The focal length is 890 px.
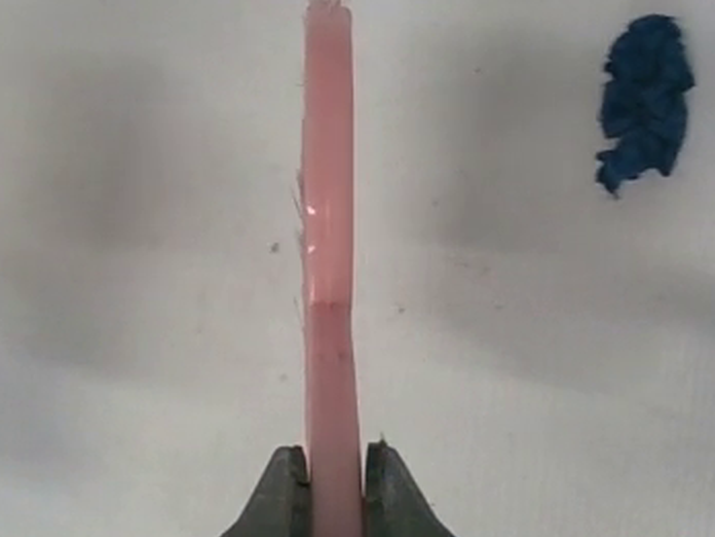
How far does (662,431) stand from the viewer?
323 mm

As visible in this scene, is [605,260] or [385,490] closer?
[385,490]

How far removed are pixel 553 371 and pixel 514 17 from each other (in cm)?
13.8

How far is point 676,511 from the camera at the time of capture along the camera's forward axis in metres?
0.320

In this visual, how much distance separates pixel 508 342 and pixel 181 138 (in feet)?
0.647

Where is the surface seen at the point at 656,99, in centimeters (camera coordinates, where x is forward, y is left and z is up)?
(32.4, -10.7, 5.9)

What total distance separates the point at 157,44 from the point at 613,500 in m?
0.307

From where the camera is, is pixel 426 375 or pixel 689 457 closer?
pixel 689 457

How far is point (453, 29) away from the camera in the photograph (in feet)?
1.206

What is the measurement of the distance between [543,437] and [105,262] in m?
0.257

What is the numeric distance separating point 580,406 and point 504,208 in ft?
0.272

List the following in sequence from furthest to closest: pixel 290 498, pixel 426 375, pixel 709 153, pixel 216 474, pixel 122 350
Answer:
pixel 122 350, pixel 216 474, pixel 426 375, pixel 709 153, pixel 290 498

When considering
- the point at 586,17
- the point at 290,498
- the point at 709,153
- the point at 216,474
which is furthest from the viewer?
the point at 216,474

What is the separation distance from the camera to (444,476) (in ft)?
1.217

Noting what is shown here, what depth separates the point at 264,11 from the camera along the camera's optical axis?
419 millimetres

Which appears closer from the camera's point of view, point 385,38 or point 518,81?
point 518,81

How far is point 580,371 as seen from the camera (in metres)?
0.340

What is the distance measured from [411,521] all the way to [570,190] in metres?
0.257

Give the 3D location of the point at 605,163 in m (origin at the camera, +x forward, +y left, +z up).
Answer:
(0.334, -0.092, 0.038)

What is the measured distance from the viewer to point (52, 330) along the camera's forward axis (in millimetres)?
506

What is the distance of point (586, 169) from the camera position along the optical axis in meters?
0.338

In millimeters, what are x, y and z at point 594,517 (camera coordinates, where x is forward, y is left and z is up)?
(336, -92, -96)

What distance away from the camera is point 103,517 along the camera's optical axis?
486 mm
